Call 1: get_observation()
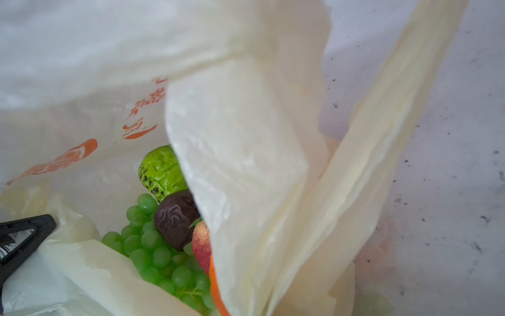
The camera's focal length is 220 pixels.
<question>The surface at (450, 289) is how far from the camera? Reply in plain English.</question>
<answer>The z-distance from the camera to the surface at (450, 289) is 0.12 m.</answer>
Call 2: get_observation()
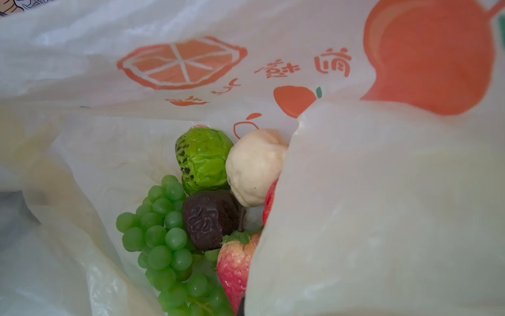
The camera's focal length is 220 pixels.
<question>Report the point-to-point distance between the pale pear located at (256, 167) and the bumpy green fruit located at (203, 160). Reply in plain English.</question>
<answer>The bumpy green fruit located at (203, 160) lies at a distance from the pale pear located at (256, 167) of about 0.06 m.</answer>
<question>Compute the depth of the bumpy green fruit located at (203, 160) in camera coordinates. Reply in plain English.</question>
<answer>Looking through the camera, the bumpy green fruit located at (203, 160) is about 0.22 m away.</answer>
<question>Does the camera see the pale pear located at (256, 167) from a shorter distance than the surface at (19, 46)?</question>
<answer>No</answer>
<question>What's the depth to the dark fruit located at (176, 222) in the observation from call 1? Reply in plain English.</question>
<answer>Looking through the camera, the dark fruit located at (176, 222) in the observation from call 1 is about 0.20 m away.</answer>
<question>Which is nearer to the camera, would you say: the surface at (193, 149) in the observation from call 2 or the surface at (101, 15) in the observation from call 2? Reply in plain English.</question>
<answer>Between the surface at (101, 15) in the observation from call 2 and the surface at (193, 149) in the observation from call 2, the nearer to the camera turns out to be the surface at (101, 15) in the observation from call 2.</answer>
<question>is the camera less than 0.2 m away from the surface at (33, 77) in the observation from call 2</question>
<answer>Yes</answer>
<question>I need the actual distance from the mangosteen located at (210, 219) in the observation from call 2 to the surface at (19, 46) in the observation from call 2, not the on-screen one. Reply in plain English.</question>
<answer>The mangosteen located at (210, 219) in the observation from call 2 and the surface at (19, 46) in the observation from call 2 are 0.15 m apart.</answer>
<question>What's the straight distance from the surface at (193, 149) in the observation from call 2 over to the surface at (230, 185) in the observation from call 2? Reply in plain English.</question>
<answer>The Euclidean distance from the surface at (193, 149) in the observation from call 2 to the surface at (230, 185) in the observation from call 2 measures 0.05 m.</answer>
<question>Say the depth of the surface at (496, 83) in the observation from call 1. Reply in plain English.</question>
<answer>The surface at (496, 83) in the observation from call 1 is at a depth of 0.15 m.</answer>
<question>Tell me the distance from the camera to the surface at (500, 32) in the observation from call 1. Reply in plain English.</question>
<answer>The surface at (500, 32) in the observation from call 1 lies at roughly 0.17 m from the camera.</answer>
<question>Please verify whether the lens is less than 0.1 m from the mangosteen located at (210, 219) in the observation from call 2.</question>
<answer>No</answer>
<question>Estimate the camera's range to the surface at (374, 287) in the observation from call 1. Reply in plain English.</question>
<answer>Relative to the camera, the surface at (374, 287) in the observation from call 1 sits at a depth of 0.14 m.</answer>
